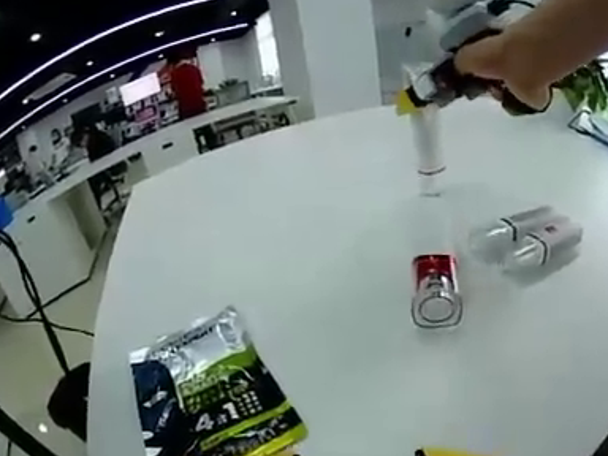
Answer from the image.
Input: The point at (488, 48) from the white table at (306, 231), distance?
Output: about 297 mm
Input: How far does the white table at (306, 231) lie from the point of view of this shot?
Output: about 420 mm
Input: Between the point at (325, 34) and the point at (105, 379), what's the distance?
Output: about 2961 mm
